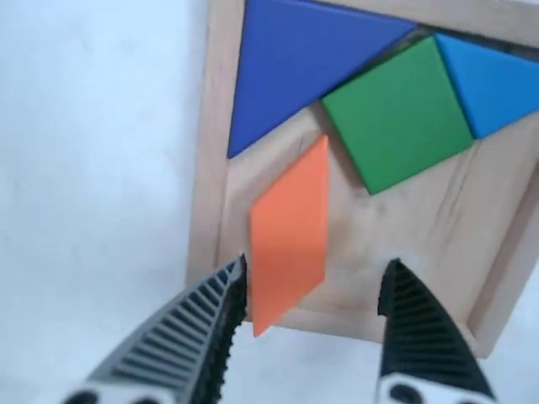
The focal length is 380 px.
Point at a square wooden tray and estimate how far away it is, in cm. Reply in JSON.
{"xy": [205, 168], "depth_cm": 12.6}
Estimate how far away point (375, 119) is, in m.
0.11
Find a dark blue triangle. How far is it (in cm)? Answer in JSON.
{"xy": [295, 59], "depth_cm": 10.8}
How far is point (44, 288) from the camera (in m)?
0.15
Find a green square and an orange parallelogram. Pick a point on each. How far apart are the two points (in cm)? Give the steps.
Green square: at (396, 114), depth: about 11.1 cm
Orange parallelogram: at (291, 231), depth: about 12.6 cm
Difference in the image plane: about 4.6 cm
Depth difference = 12.6 - 11.1 = 1.5 cm
Distance = sqrt(difference in the image plane^2 + depth difference^2) = sqrt(4.6^2 + 1.5^2) = 4.8 cm
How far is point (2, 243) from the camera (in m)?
0.14
